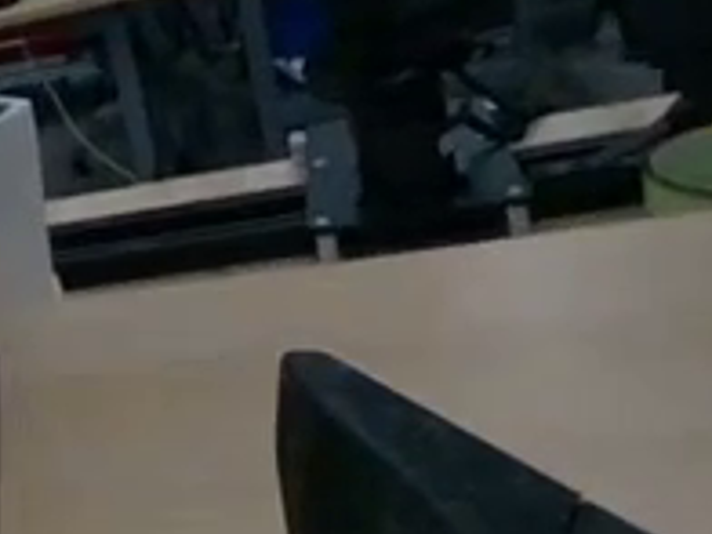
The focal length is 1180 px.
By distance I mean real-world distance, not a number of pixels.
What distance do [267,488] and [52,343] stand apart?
10.0cm

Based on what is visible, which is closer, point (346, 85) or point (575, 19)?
point (575, 19)

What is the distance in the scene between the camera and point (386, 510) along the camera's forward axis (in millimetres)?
85

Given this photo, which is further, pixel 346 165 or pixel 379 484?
pixel 346 165

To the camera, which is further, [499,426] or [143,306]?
[143,306]

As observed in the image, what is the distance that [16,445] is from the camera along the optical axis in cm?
26.7

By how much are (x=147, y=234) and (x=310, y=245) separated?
0.10 m

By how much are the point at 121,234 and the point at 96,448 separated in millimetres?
497

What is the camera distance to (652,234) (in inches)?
13.16

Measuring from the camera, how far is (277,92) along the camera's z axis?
2.57 meters

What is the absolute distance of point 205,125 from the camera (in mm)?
2877

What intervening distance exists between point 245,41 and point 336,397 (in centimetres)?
251.9

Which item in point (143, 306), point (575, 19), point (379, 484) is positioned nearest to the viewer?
point (379, 484)

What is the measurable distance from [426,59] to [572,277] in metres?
0.40

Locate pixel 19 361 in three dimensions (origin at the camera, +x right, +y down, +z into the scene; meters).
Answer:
(-0.089, 0.026, 0.308)

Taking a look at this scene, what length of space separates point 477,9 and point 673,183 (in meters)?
0.26

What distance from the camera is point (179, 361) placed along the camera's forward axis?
0.30 m

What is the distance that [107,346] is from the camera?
0.31 metres

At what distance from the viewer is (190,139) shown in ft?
9.58

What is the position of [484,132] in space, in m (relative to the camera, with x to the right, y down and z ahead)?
(0.072, -0.081, 0.740)

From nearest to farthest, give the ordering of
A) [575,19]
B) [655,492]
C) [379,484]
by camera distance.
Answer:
[379,484]
[655,492]
[575,19]

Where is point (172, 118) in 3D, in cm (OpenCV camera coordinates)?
(-45.5, -37.1, 291.4)

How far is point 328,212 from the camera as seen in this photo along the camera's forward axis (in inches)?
28.48
